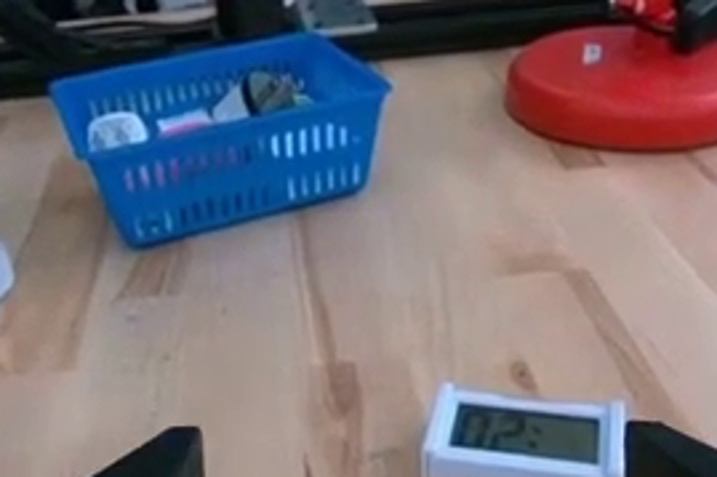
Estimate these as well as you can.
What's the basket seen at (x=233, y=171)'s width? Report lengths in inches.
About 5.4 in across.
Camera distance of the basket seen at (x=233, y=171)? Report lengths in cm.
Depth: 41.1 cm.
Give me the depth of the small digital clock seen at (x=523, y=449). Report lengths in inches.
About 10.9 in from the camera.
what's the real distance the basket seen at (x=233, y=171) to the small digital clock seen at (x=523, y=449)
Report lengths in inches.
8.1 in
